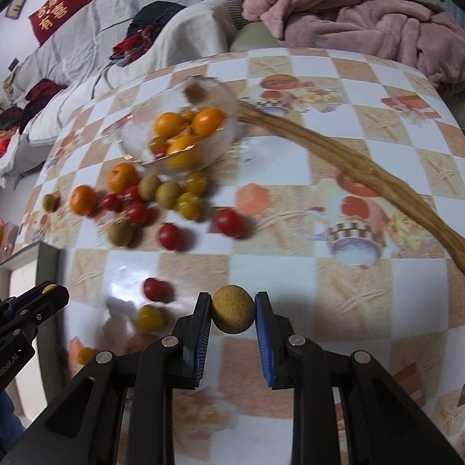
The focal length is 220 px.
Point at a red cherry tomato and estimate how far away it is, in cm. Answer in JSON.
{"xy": [228, 220], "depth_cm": 16.5}
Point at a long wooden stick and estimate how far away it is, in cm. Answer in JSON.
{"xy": [363, 170], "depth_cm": 16.2}
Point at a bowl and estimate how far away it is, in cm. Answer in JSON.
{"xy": [196, 92], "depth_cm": 21.6}
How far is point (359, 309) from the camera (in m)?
0.139
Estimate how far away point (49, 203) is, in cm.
25.2
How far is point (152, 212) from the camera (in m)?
0.208
